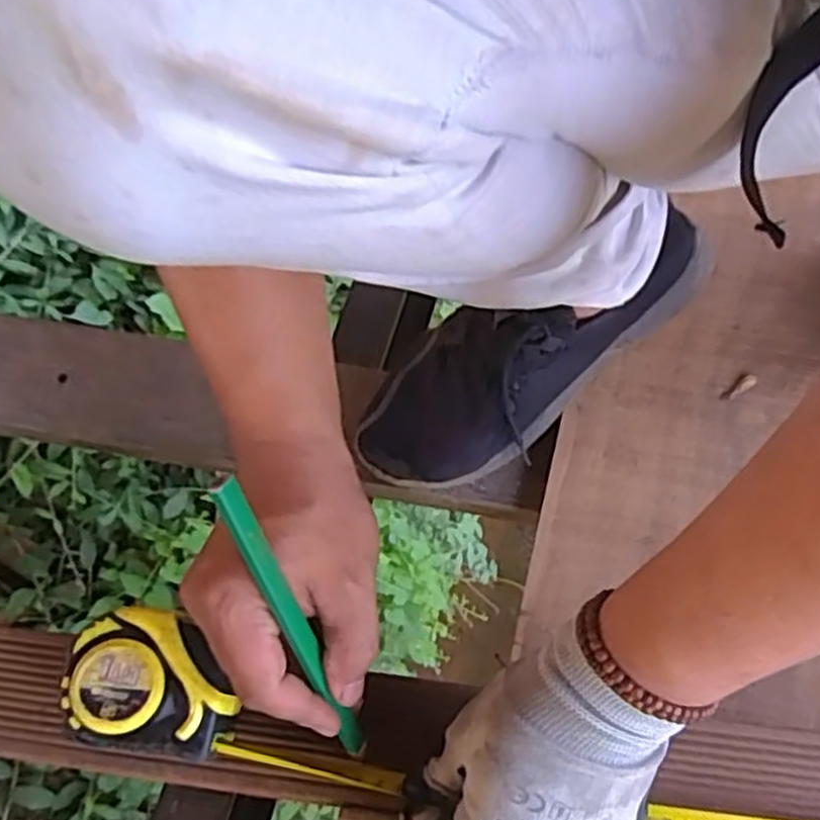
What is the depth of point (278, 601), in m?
0.33
